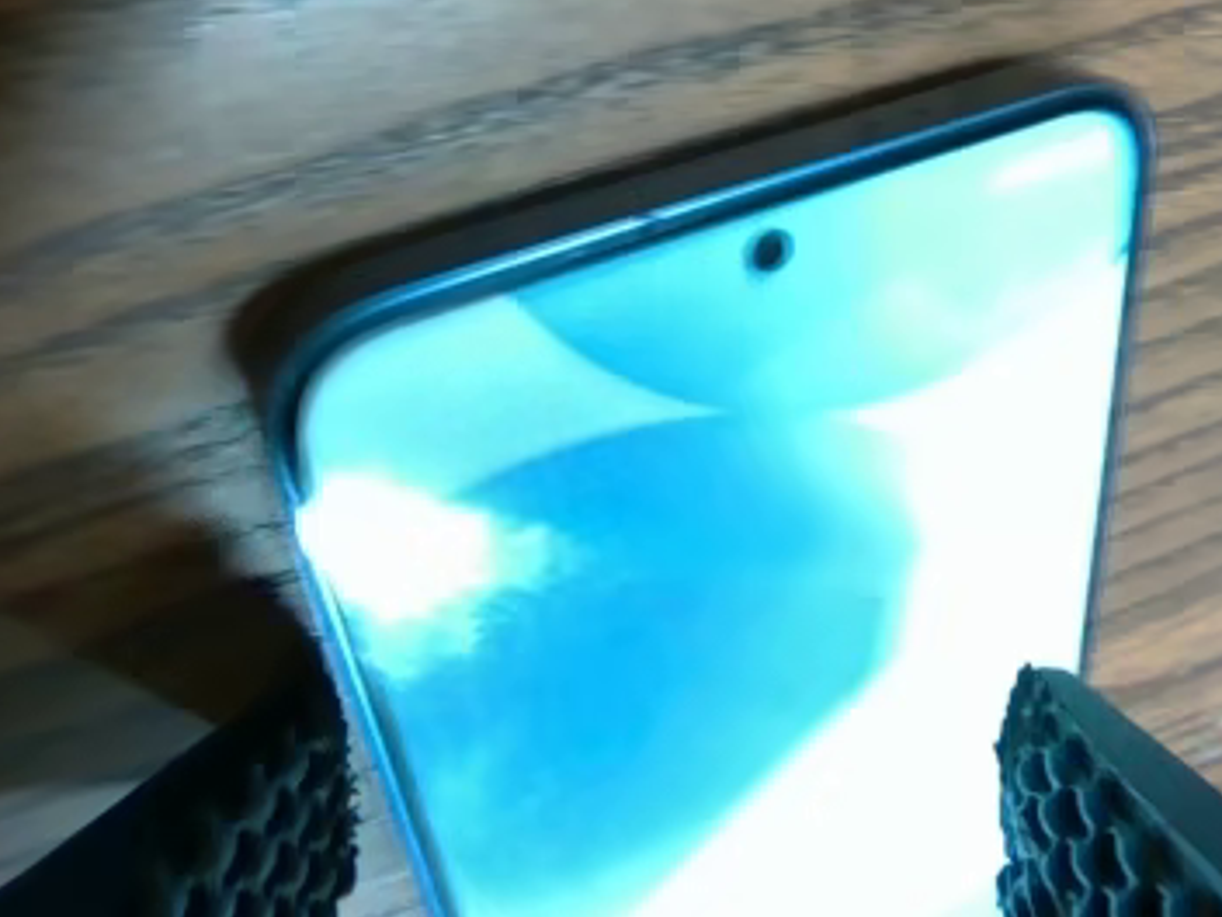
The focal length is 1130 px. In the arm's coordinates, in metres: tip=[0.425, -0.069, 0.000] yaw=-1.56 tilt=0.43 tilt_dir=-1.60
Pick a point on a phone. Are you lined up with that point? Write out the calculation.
Phone: at (685, 408)
Spot straight below the gripper: (599, 698)
Offset right in the image ≈ 0.007 m
Offset up in the image ≈ 0.028 m
Image right, in the arm's axes = (cos(yaw), sin(yaw)) = (cos(-1.56), sin(-1.56)) = (0.011, -1.000)
Image up, in the arm's axes = (-sin(yaw), cos(yaw)) = (1.000, 0.011)
Move = offset right × image right + offset up × image up = 0.007 × (0.011, -1.000) + 0.028 × (1.000, 0.011) = (0.028, -0.007) m
Goal = tip + move = (0.425, -0.069) + (0.028, -0.007) = (0.453, -0.076) m
Length of the move = √(0.028² + (-0.007)²) = 0.029 m
Lined up (within 0.02 m)? 0.029 ≥ 0.02, so no
